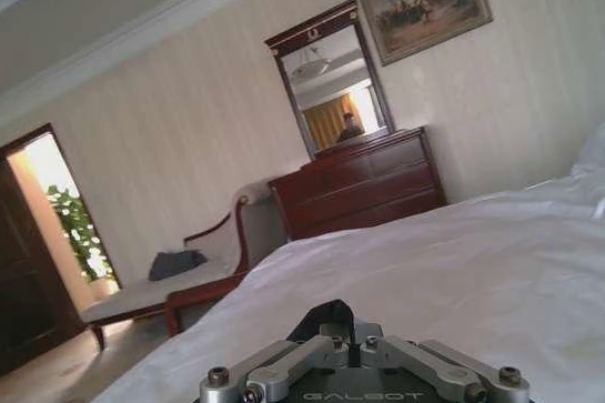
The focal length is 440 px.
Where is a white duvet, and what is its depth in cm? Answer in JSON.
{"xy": [555, 280], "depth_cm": 58.2}
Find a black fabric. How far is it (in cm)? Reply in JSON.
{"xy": [168, 265], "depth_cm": 358.4}
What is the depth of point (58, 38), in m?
3.259
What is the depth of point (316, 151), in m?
3.317
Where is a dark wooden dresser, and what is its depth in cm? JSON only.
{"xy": [365, 182], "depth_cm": 285.4}
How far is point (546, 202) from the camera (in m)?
1.009
